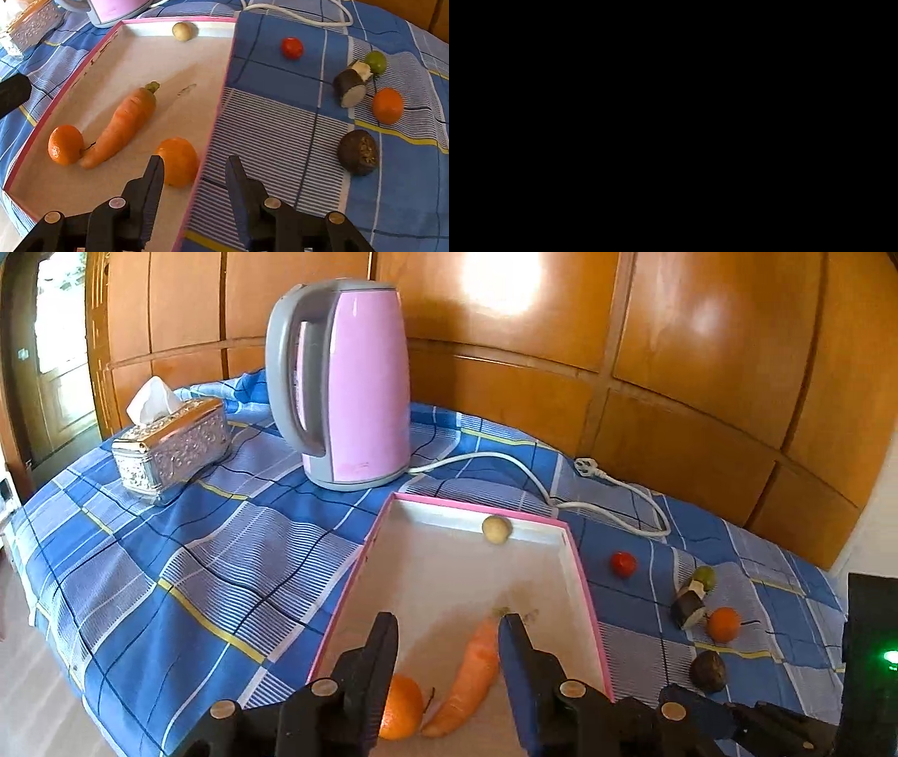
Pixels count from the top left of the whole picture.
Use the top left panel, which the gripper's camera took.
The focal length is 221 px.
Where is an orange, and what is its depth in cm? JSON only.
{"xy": [177, 162], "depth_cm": 15.7}
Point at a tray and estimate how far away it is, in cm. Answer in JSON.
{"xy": [113, 39], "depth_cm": 31.6}
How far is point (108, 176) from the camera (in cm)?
18.5
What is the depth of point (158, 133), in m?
0.21
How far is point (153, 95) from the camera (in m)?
0.22
